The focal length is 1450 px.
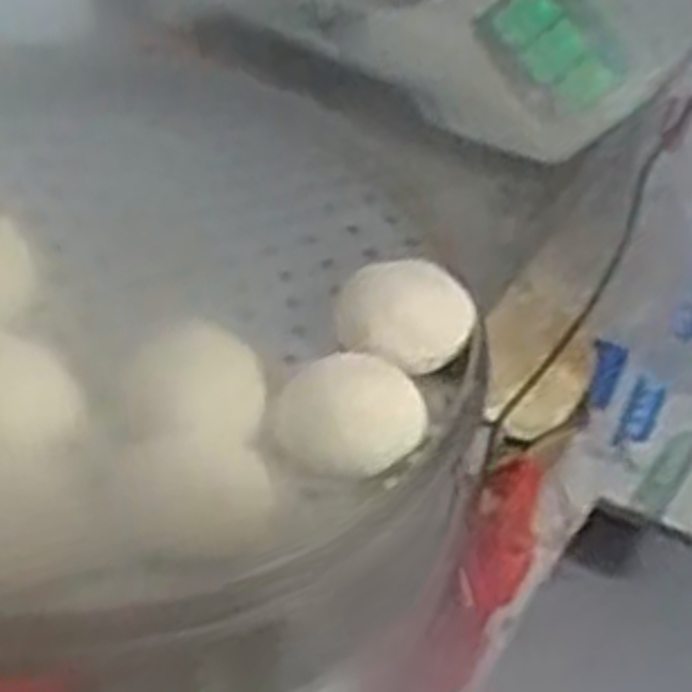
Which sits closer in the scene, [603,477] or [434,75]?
[434,75]

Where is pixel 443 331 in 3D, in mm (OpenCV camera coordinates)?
(52, -7, 792)

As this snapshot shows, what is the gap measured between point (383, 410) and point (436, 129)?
0.389 meters

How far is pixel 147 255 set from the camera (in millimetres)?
838

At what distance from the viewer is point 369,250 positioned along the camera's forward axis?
0.915 meters

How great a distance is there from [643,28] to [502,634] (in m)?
0.615

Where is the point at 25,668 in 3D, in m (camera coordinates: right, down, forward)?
(-0.141, 0.142, 0.625)

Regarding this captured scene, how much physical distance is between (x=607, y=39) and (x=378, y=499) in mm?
647

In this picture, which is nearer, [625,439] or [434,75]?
[434,75]

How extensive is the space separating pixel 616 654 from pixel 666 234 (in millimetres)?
802

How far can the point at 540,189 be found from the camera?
3.719ft

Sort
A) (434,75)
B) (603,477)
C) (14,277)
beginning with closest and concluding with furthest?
(14,277) → (434,75) → (603,477)

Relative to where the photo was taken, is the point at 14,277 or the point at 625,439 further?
the point at 625,439

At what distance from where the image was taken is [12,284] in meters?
0.819

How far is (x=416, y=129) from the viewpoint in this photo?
106.8cm

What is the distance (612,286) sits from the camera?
4.555 ft

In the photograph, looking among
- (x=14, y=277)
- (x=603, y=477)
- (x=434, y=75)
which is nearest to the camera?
(x=14, y=277)

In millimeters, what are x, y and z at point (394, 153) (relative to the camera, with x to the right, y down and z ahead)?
(32, -132, 1037)

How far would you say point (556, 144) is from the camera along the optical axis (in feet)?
3.775

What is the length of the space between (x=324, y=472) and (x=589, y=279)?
2.253 ft

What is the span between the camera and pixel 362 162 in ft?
3.193

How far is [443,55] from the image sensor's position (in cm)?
111.8

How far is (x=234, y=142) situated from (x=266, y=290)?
0.410 ft
